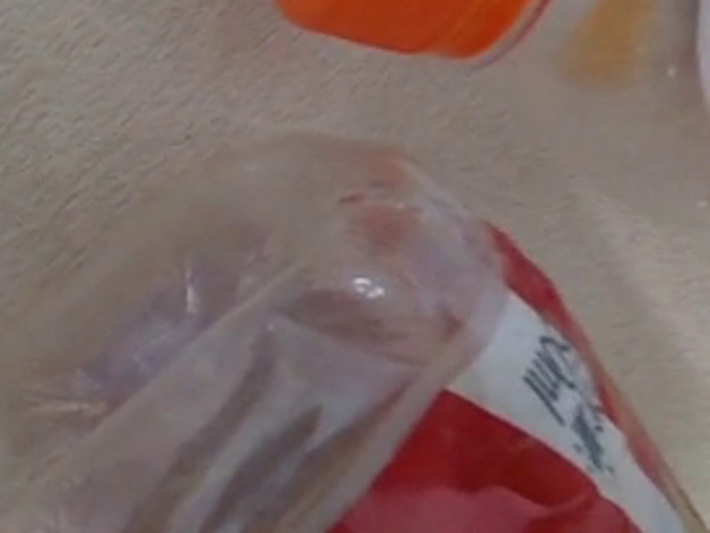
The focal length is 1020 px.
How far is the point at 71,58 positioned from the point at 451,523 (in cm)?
7.0

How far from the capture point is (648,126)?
10.2 centimetres

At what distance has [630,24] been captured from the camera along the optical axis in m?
0.092

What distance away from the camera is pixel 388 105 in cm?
12.9

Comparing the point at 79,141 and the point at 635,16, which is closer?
the point at 635,16

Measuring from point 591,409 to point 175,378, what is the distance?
0.031 m

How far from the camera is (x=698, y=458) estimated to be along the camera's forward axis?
0.524 ft

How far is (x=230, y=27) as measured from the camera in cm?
11.9

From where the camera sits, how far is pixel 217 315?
8.0cm

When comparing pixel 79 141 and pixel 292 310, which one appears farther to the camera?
pixel 79 141

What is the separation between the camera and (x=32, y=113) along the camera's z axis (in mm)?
111

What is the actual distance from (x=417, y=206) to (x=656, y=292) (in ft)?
0.272

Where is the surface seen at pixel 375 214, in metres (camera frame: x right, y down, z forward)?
(0.002, -0.004, 0.079)

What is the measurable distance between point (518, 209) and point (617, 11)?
52mm

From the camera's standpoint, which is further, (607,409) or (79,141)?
(79,141)

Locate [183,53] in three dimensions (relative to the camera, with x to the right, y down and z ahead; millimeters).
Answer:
(-20, -25, 117)

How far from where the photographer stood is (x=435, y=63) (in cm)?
13.1

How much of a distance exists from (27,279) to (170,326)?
3.7 centimetres

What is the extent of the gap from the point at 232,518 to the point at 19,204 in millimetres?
57

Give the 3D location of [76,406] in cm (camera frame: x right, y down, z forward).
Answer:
(-2.2, 1.1, 8.1)

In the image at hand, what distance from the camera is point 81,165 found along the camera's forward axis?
4.50 inches
